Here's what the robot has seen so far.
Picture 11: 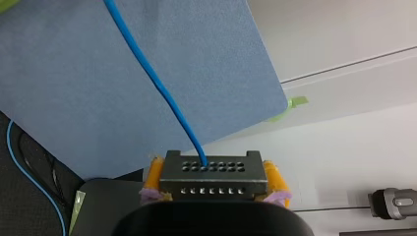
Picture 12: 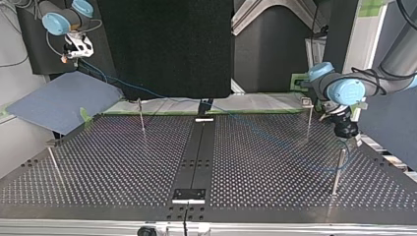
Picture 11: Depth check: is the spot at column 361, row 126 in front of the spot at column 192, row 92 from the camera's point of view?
no

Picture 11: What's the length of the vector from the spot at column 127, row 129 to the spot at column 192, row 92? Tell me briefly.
Approximately 21.0 centimetres.

